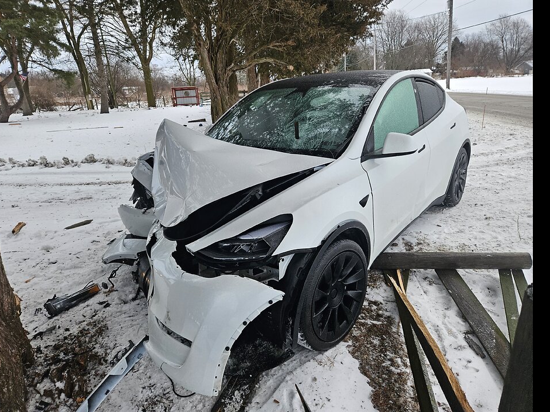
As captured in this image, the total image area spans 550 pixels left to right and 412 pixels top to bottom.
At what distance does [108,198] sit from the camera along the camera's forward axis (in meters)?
5.28

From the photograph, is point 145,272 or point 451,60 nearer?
point 145,272

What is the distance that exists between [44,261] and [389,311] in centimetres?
332

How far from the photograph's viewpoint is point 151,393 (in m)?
1.91

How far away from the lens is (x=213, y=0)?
912cm

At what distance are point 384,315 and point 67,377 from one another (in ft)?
7.06

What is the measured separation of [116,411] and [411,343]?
1.80m

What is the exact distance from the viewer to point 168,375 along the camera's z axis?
162 centimetres

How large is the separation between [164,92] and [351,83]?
49593 mm

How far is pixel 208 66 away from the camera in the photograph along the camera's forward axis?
32.2ft

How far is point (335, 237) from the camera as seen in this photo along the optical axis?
201cm

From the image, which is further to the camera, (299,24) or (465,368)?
(299,24)

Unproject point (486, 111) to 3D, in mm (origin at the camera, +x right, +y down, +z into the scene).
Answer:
(7976, -3591, 13296)

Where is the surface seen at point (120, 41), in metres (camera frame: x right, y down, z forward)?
(-8.76, -9.34, 18.84)

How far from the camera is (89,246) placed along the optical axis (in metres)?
3.67

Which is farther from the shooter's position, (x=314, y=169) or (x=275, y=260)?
(x=314, y=169)

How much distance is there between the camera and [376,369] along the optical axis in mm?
2059

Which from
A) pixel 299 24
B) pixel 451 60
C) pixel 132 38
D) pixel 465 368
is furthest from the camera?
pixel 451 60

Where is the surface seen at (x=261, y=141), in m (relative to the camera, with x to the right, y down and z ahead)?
(-0.11, -0.53, 2.79)

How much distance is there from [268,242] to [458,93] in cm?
2621

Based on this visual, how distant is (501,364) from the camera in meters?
2.06

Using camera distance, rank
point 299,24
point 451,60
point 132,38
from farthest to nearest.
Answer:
point 451,60 → point 132,38 → point 299,24

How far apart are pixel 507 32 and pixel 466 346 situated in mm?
5110
